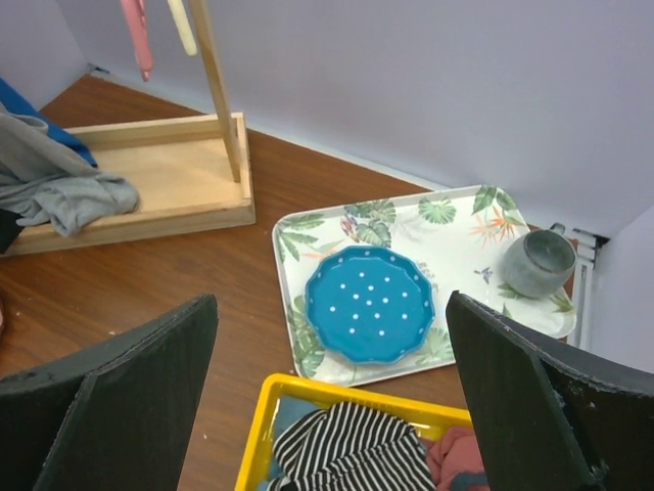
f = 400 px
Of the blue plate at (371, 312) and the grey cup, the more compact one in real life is the grey cup.
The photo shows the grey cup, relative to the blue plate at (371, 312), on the right.
